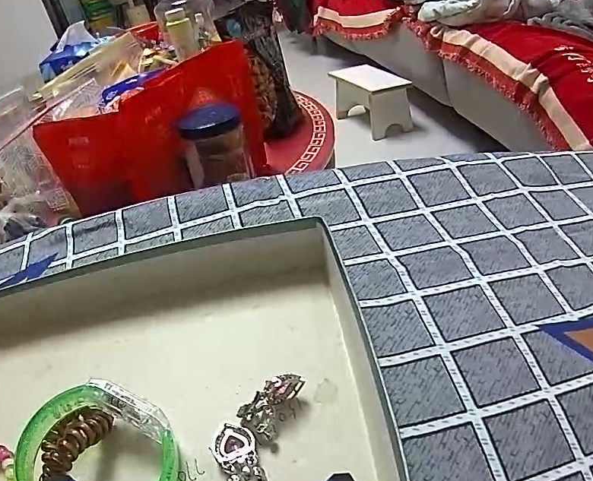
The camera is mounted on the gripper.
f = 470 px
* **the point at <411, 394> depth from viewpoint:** 8.0 in
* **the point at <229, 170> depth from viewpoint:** 26.5 in
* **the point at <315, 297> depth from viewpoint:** 10.1 in
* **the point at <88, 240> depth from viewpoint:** 13.3 in
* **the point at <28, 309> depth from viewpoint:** 10.0 in
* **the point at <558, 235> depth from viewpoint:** 11.4 in
